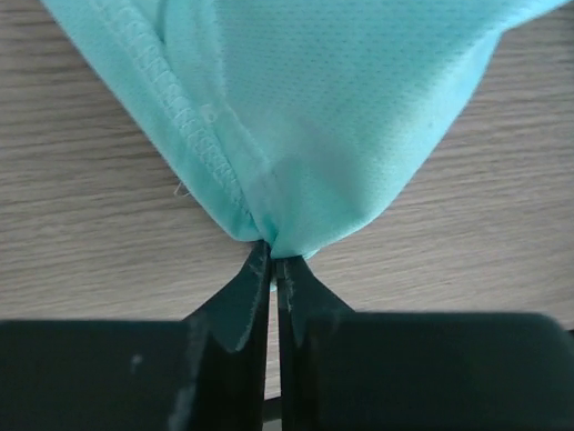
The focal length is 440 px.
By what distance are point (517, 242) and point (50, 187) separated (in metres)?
0.183

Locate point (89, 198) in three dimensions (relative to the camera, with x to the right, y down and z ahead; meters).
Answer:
(-0.057, -0.005, 0.124)

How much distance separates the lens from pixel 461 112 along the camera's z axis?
0.459 ft

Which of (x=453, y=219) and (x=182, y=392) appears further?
(x=453, y=219)

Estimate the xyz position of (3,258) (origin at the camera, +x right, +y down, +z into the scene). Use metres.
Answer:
(-0.084, 0.013, 0.129)

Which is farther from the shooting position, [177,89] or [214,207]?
[214,207]

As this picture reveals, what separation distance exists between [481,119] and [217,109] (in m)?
0.088

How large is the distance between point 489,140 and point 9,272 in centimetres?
16.2

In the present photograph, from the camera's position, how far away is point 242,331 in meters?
0.076

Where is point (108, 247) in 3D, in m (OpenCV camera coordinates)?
(-0.056, 0.010, 0.136)

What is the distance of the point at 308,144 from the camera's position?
0.401 ft

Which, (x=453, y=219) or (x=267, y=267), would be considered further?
(x=453, y=219)

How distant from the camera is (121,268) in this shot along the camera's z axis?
14.2cm

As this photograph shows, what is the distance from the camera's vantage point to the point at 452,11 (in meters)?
0.096

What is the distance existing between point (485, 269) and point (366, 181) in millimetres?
104

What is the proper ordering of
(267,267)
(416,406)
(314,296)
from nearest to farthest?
(416,406) → (314,296) → (267,267)

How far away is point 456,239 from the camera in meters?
0.179

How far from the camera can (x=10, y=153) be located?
11.1cm

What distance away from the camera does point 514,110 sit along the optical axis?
0.477ft

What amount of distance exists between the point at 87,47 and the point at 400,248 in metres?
0.128

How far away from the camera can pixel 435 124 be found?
0.121 metres

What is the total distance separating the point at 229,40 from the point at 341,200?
5.5cm

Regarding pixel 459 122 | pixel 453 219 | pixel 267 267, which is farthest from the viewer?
pixel 453 219
